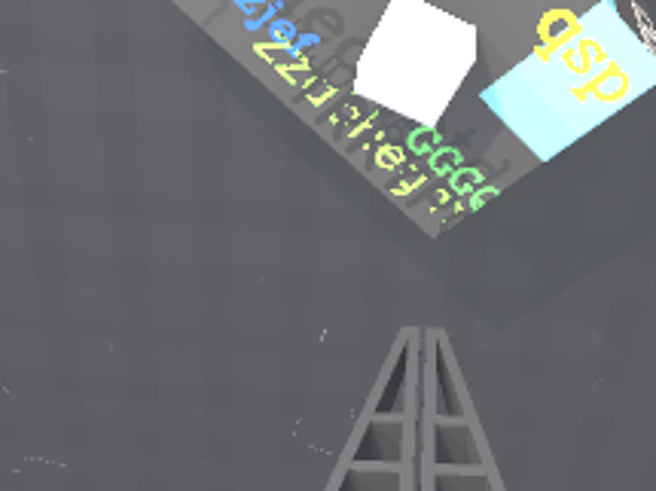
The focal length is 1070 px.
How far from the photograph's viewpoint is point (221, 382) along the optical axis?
395 millimetres

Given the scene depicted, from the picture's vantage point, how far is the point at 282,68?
263mm

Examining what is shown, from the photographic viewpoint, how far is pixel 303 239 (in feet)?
1.153

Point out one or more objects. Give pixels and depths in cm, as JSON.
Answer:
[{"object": "block", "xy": [416, 59], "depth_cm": 23.8}]

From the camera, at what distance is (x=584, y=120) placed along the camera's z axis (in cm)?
26.2
